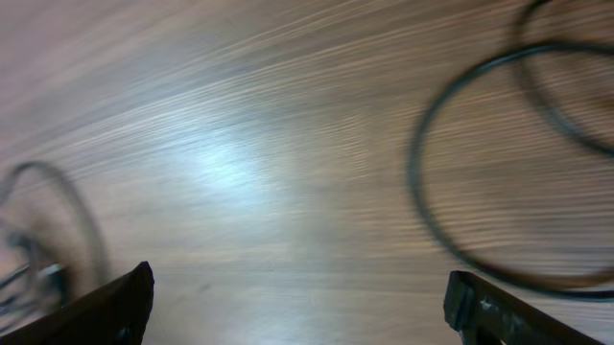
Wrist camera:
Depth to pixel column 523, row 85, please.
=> ~0.172 m
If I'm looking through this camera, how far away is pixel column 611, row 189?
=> ~0.161 m
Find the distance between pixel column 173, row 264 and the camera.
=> ~0.295 m
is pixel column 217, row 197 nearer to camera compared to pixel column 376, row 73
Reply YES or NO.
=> NO
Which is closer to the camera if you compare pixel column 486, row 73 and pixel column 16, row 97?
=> pixel column 486, row 73
